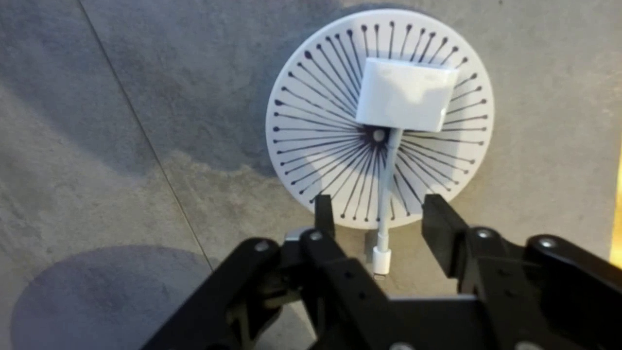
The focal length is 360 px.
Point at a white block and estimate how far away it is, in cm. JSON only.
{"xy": [406, 89], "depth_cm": 14.6}
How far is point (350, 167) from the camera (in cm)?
16.9
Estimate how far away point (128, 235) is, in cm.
20.0
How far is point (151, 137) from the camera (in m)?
0.175
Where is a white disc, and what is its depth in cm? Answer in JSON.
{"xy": [327, 149], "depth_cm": 16.6}
